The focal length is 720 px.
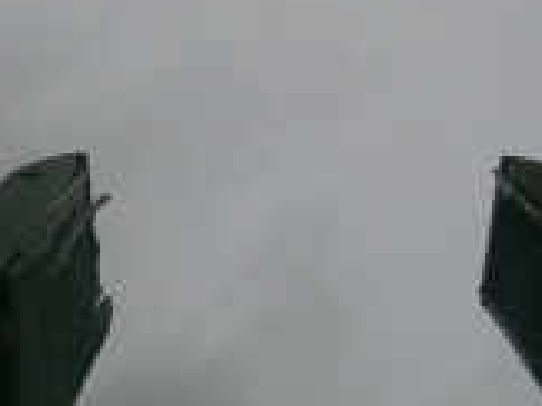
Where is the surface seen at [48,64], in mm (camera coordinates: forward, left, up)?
(179, 56, 34)

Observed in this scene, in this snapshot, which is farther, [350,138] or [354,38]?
[354,38]

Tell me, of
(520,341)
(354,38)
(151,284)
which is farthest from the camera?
(354,38)

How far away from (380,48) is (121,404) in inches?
5.17

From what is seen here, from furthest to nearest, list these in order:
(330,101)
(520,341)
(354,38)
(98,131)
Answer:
(354,38), (330,101), (98,131), (520,341)

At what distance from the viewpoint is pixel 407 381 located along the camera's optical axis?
0.144 meters

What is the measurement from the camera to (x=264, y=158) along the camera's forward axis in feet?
0.574

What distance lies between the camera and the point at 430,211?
176 mm

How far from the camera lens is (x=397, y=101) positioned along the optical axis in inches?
7.84

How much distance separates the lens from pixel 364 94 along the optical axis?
0.198m

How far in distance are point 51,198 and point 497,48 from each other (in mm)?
175

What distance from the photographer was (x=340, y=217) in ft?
0.550

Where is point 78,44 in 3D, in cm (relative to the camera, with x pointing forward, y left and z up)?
(18.6, 5.0, 4.1)

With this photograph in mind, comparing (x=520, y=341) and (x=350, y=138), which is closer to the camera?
(x=520, y=341)

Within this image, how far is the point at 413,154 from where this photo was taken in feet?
0.614

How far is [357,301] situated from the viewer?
0.154 metres

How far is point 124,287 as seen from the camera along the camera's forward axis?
0.144 metres

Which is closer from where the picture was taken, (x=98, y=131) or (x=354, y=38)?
(x=98, y=131)

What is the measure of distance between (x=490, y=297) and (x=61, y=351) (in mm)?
61

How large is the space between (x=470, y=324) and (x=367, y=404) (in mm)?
33

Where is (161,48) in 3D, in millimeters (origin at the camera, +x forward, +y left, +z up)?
(192, 29, 41)

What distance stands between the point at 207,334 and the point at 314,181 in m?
0.050
